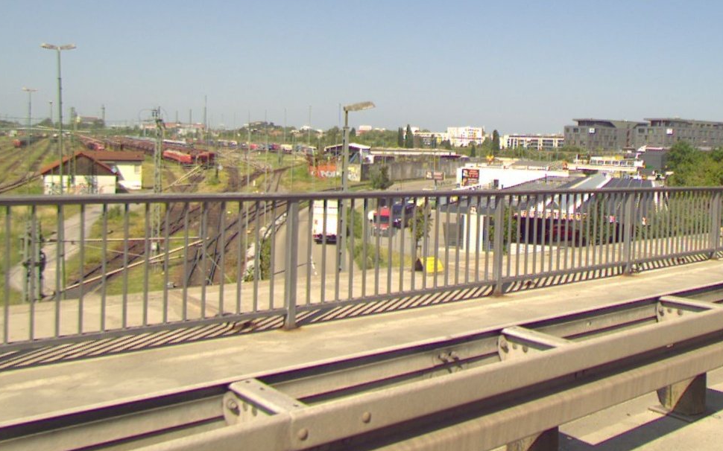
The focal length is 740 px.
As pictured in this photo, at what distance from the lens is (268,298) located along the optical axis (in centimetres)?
4111

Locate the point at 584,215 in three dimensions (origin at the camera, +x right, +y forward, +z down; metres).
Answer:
(2.42, 7.90, -0.11)

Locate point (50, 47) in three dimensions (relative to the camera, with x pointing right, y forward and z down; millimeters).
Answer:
(-11025, 26477, -6133)

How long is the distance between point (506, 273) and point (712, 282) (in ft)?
7.56

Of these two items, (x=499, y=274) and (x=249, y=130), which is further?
(x=249, y=130)

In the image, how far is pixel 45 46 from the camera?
2642cm

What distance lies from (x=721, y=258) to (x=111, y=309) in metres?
37.3

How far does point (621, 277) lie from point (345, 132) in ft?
37.8

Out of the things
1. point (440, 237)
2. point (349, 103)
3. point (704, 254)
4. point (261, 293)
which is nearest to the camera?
point (440, 237)

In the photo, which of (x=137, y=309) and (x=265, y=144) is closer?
(x=137, y=309)

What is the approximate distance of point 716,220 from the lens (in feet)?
32.8

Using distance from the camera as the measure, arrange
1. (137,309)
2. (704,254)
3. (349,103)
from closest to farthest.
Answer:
(704,254), (349,103), (137,309)

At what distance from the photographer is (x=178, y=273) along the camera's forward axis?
175 feet

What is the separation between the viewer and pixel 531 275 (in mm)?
7318

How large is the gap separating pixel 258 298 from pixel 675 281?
36.0 meters

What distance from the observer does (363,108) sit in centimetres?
1874

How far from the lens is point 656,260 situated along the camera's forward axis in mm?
9680

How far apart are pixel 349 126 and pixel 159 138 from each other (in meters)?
37.6

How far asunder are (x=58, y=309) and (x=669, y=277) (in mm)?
38954

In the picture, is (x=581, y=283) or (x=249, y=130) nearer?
(x=581, y=283)

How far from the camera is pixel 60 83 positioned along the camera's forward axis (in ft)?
88.3

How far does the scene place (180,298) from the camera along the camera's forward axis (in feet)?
149

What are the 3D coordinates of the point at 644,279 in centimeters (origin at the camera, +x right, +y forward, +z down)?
(315, 817, 58)
